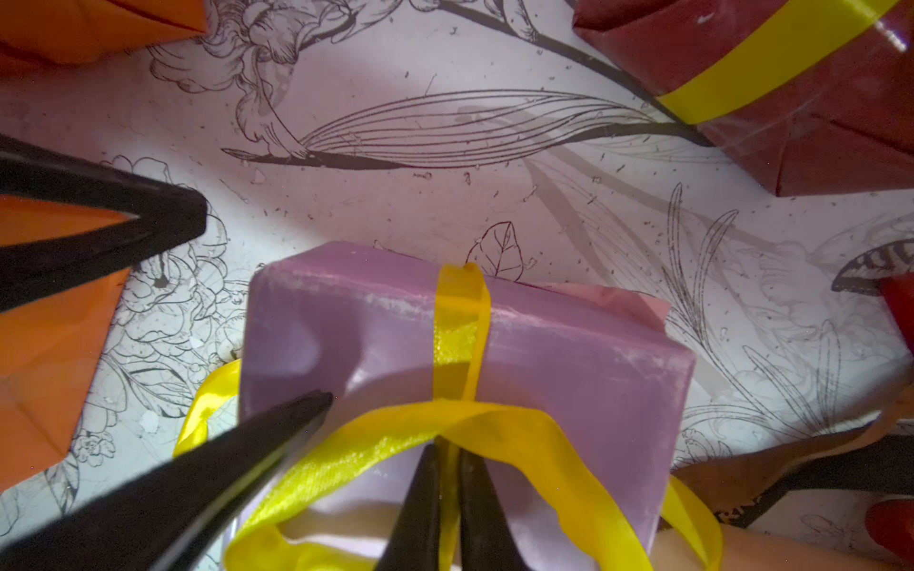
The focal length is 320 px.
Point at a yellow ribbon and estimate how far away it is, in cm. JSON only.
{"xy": [810, 26], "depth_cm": 9.5}
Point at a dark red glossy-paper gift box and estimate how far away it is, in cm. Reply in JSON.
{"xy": [823, 137], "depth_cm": 11.5}
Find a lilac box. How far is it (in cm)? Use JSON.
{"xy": [341, 304], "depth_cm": 9.3}
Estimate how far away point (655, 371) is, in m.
0.091
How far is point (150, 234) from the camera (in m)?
0.102
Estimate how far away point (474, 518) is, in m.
0.067
